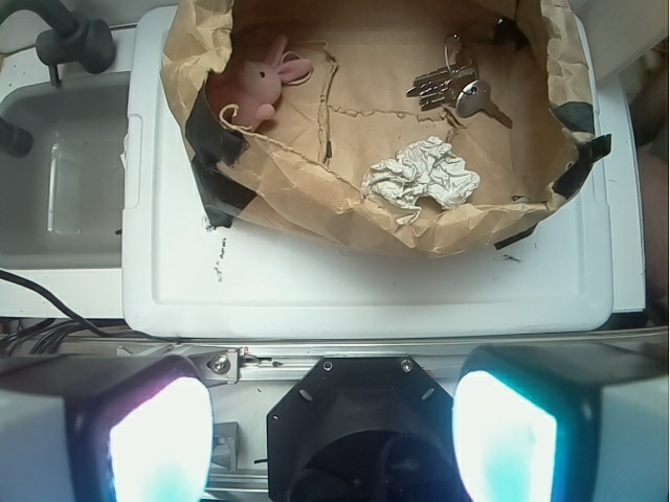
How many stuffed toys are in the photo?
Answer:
One
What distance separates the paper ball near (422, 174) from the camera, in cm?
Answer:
about 26.1 centimeters
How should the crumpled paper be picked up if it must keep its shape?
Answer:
Grip it lightly, because squeezing hard would crush it further.
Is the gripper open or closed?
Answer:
Open
